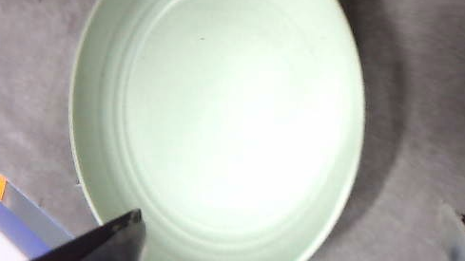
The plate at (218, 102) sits thirteen centimetres from the gripper's fingertips.
